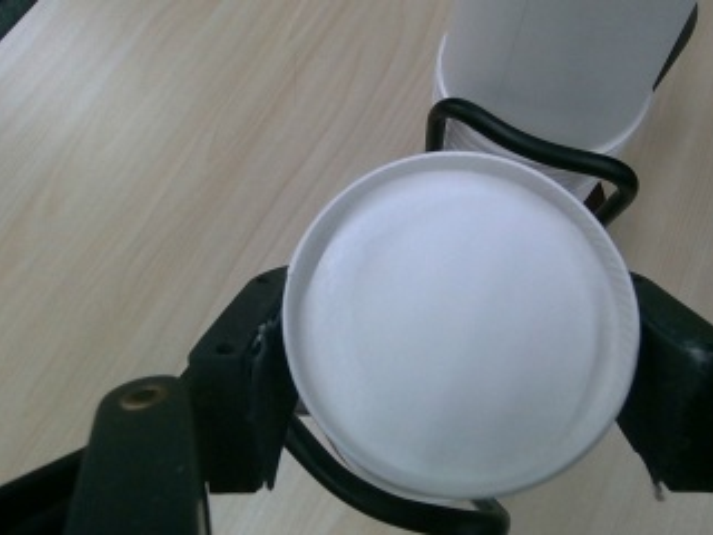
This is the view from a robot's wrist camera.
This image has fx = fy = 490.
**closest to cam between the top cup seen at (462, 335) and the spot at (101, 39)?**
Pretty sure it's the top cup seen at (462, 335).

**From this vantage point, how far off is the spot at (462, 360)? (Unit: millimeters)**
Its depth is about 76mm.

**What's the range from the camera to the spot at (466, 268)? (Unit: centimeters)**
Approximately 7.9cm.

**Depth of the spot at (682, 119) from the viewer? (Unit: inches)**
Its depth is about 10.7in.

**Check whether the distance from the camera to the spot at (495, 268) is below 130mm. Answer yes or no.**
yes

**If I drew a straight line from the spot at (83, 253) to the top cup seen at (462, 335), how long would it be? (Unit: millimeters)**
267mm

